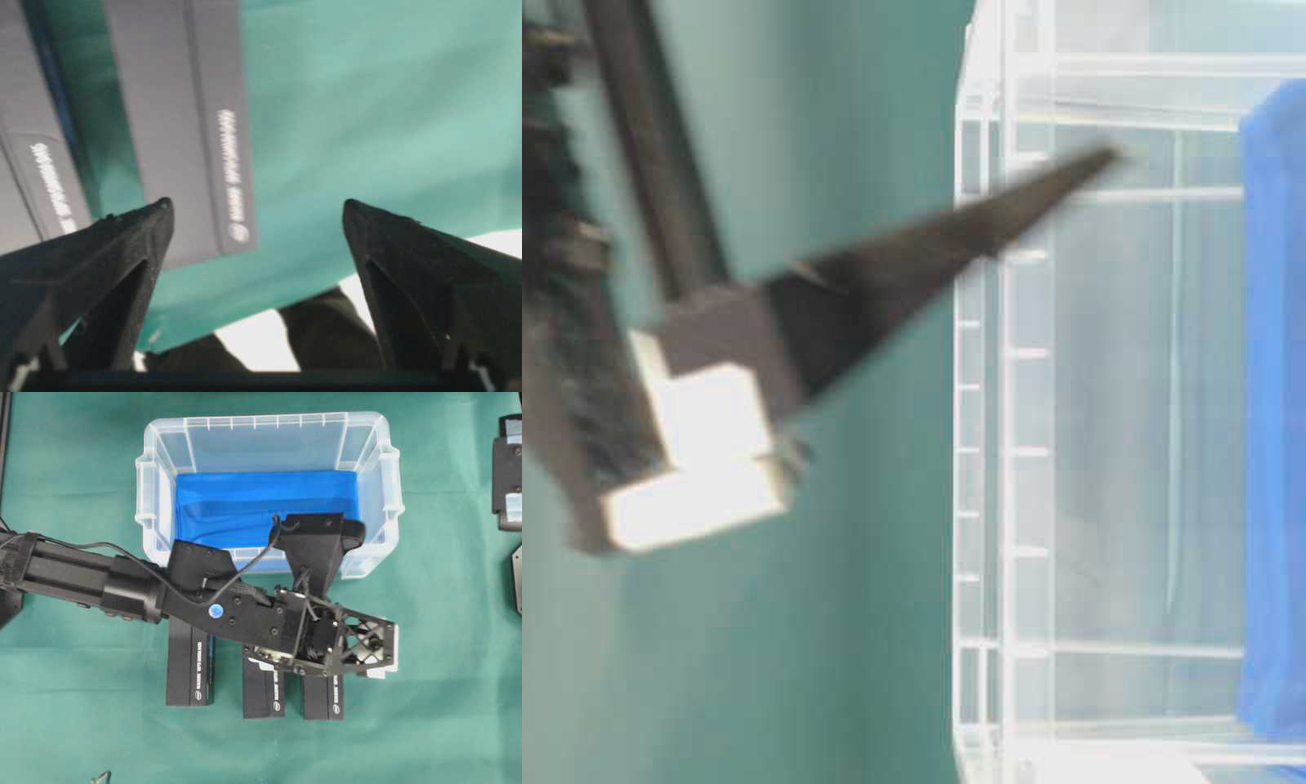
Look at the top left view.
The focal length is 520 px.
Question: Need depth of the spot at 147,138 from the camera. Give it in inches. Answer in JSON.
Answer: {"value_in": 9.0}

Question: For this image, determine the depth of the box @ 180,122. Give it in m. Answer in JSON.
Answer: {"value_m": 0.227}

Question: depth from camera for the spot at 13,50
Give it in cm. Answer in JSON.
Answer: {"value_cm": 19.0}

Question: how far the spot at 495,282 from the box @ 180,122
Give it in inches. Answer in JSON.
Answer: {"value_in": 6.4}

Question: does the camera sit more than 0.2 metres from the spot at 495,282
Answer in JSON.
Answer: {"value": false}

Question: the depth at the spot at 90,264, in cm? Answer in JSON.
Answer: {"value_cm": 10.7}

